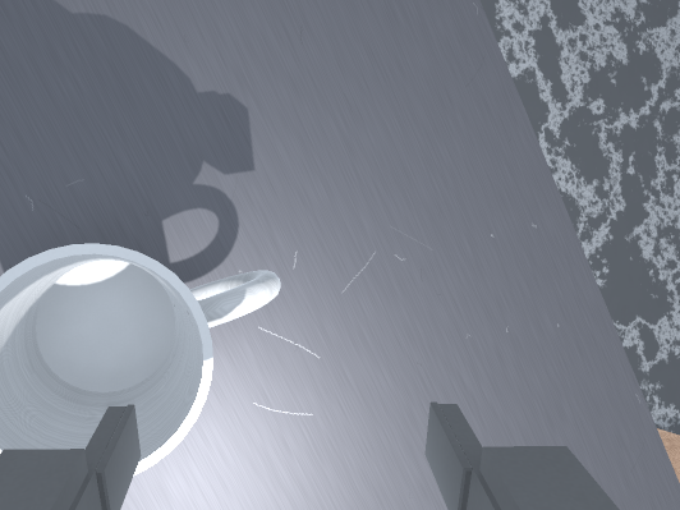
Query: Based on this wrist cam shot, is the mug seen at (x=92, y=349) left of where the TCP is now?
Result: Yes
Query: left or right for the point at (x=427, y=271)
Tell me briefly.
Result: Right, no doubt.
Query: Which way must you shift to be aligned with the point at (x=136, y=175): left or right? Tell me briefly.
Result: left
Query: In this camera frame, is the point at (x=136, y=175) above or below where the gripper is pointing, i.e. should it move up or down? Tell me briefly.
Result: It's up.
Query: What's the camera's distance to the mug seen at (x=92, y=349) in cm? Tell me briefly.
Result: Roughly 22.5 cm from the viewpoint.
